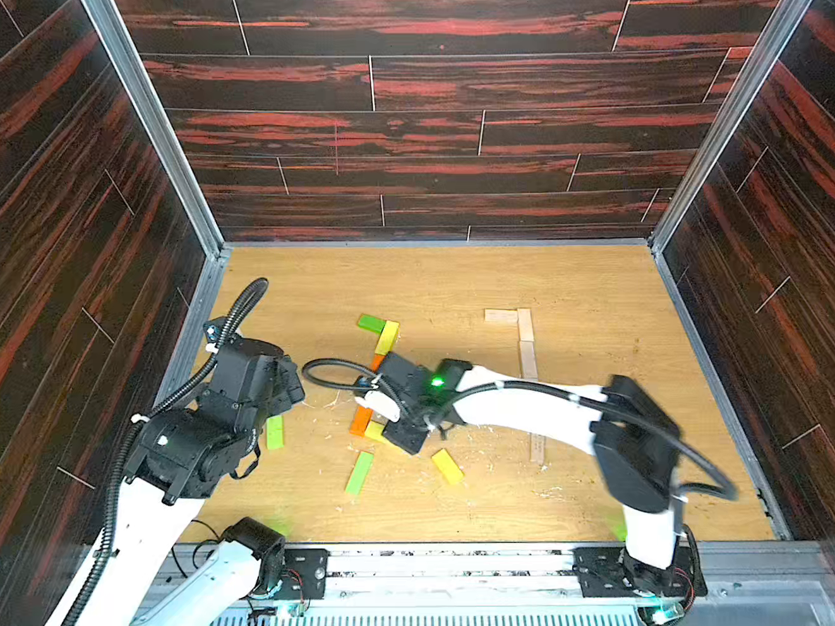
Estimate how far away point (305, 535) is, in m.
0.79
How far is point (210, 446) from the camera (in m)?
0.43
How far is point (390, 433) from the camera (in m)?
0.74
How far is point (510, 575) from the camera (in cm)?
75.8
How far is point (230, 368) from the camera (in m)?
0.48
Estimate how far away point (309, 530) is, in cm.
80.0
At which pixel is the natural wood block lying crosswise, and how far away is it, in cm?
(491, 316), 106.3 cm
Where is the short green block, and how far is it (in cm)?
(368, 322), 106.8 cm
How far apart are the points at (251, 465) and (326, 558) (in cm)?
31.8
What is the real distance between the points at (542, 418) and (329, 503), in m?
0.49
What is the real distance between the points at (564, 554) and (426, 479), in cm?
26.0
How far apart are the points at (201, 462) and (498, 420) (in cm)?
32.1
